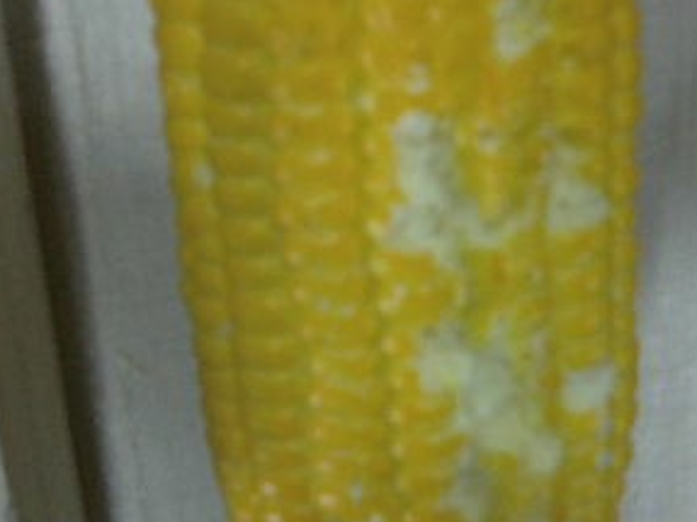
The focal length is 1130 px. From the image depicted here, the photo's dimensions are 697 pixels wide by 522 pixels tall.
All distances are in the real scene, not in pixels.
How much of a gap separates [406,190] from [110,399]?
3.53 inches

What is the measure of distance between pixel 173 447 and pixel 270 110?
9.3 cm

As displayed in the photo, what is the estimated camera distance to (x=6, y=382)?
0.473 feet

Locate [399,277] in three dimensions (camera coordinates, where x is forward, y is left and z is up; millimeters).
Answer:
(110, -5, -2)

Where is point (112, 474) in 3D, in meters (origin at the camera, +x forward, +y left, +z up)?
(0.185, 0.038, -0.035)

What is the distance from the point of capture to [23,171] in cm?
16.1

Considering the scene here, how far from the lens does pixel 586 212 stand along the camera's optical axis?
4.51 inches

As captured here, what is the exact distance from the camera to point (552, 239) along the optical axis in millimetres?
114

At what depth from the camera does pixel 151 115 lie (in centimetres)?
16.4

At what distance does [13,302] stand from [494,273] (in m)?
0.07

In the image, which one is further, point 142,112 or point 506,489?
point 142,112

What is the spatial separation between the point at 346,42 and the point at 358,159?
1.1 centimetres

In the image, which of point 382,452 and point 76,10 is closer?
point 382,452

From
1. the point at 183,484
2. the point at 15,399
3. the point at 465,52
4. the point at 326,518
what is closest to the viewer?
the point at 465,52

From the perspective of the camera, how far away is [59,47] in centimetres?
15.9

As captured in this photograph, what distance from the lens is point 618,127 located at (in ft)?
0.37

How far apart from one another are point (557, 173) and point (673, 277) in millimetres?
77

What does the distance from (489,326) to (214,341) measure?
29 mm

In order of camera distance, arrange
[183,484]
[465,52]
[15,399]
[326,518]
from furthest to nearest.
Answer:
[183,484] → [15,399] → [326,518] → [465,52]

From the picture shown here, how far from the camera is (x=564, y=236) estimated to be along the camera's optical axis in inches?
4.49

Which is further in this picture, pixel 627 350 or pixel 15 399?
pixel 15 399

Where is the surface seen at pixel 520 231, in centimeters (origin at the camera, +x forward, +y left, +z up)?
(11.1, -1.7, 0.3)

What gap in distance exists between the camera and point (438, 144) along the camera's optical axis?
106 mm
